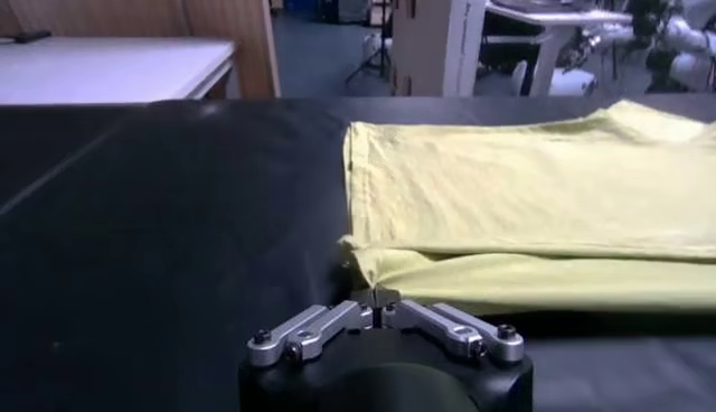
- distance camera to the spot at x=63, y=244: 332 mm.
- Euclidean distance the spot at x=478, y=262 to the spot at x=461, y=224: 53 mm.
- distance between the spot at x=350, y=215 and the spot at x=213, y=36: 1088 mm.
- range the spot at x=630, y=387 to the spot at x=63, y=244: 451 mm.
